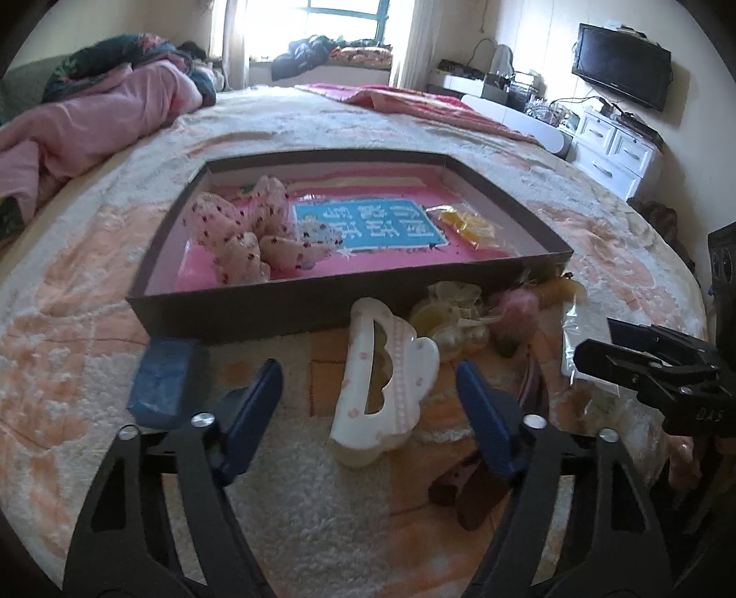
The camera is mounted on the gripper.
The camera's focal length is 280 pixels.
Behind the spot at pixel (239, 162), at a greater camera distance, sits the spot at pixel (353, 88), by thirty-seven inches.
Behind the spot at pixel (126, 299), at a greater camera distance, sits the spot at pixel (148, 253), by one inch.
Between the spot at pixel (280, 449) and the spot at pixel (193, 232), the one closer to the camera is the spot at pixel (280, 449).
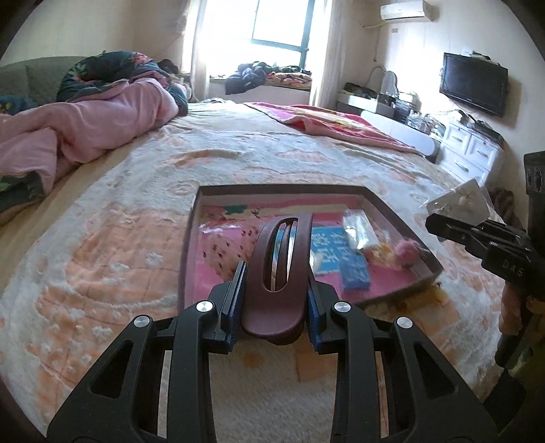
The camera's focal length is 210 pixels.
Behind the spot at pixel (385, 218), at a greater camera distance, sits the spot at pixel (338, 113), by fifty inches.
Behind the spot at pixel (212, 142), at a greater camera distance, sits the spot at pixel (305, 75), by seventy-three inches.
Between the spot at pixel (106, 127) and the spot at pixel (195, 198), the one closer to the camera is the spot at pixel (195, 198).
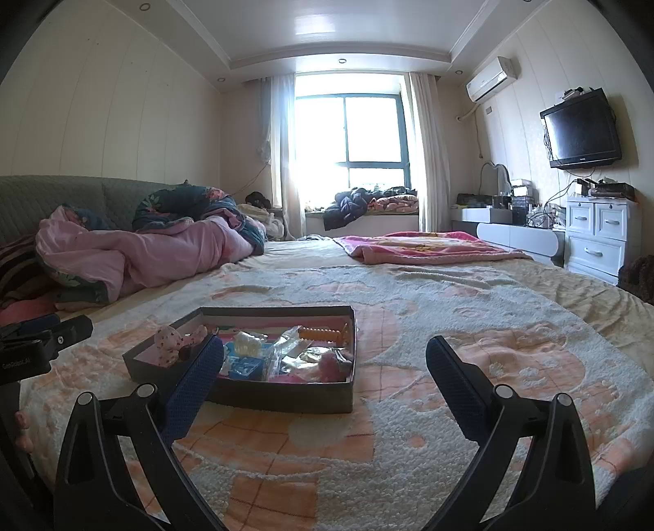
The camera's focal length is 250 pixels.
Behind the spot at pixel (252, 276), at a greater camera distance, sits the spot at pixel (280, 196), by seventy-seven inches.
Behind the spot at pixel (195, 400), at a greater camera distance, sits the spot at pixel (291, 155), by one hundred two inches.
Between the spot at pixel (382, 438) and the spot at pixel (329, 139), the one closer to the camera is the spot at pixel (382, 438).
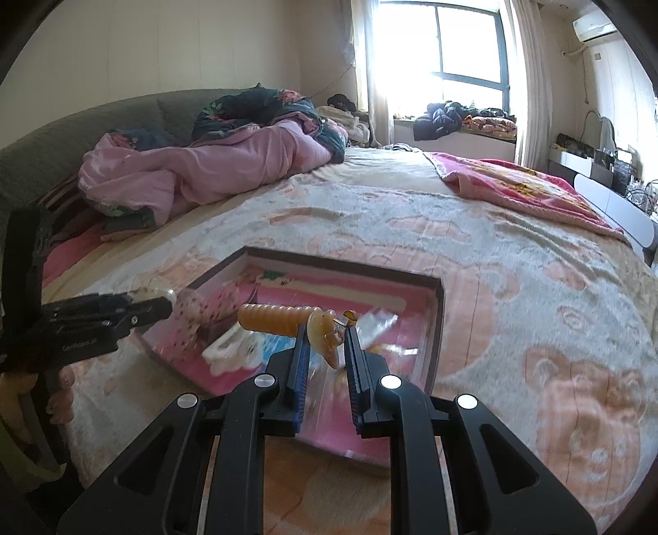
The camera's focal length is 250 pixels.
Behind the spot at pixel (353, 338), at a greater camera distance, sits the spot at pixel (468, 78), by seventy-eight inches.
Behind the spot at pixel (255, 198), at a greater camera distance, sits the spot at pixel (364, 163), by seventeen inches.
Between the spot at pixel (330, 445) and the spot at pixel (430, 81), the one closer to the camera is the spot at pixel (330, 445).
